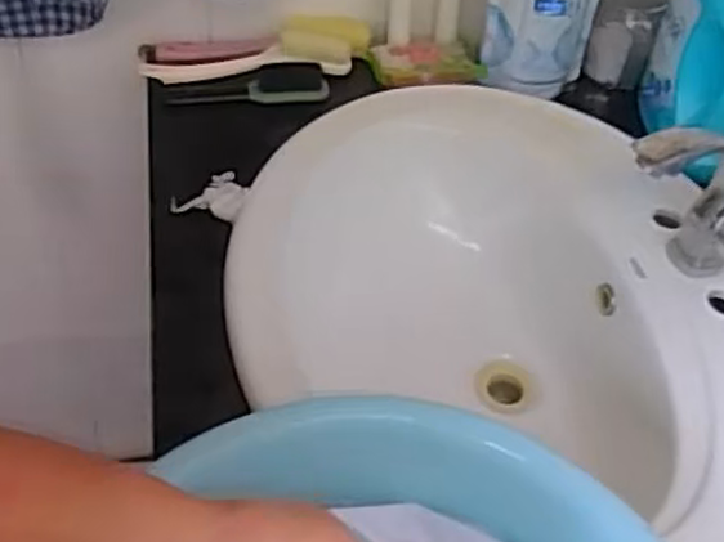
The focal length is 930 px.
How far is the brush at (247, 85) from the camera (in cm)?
95.4
